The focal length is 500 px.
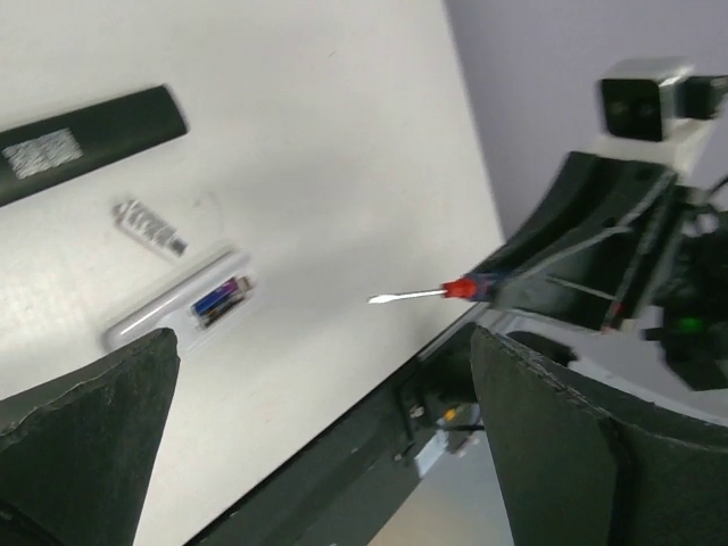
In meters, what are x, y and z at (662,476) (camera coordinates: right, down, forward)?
(0.039, 0.026, 0.066)

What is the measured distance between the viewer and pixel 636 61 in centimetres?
30.4

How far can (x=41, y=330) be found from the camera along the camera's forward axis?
0.293 meters

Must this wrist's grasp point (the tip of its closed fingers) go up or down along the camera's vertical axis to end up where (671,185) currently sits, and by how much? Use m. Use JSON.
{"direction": "up", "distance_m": 0.066}

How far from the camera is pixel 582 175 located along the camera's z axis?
30.4cm

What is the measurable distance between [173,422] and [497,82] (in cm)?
62.0

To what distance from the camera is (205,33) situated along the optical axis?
40.5 cm

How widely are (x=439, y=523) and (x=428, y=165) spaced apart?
1.432 ft

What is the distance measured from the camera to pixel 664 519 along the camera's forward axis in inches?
2.59

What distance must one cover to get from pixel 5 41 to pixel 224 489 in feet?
1.137

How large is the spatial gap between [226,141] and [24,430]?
37.2cm

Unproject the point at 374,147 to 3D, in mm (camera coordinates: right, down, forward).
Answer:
(11, -142, 561)

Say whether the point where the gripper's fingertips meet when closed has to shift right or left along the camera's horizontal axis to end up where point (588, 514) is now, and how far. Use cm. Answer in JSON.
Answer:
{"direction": "right", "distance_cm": 4.9}

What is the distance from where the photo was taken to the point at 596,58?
63.7 centimetres

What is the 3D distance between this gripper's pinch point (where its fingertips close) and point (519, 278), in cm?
14.7

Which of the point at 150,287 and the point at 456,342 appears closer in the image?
the point at 150,287

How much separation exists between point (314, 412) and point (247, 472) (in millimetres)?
85

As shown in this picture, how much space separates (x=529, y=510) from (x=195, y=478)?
31.8 centimetres

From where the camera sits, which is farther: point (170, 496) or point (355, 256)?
point (355, 256)

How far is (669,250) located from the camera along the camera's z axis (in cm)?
27.3

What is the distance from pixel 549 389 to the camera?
9.9cm

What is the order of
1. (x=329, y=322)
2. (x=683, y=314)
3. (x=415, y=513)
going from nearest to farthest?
(x=683, y=314) < (x=329, y=322) < (x=415, y=513)

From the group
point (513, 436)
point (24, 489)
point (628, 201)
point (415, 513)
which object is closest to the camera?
point (24, 489)

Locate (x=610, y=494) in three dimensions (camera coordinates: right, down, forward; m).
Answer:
(0.038, 0.034, 0.078)

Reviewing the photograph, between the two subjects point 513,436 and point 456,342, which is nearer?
point 513,436

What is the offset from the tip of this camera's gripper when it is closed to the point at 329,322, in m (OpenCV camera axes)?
(-0.023, 0.028, 0.333)

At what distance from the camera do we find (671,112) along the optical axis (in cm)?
28.9
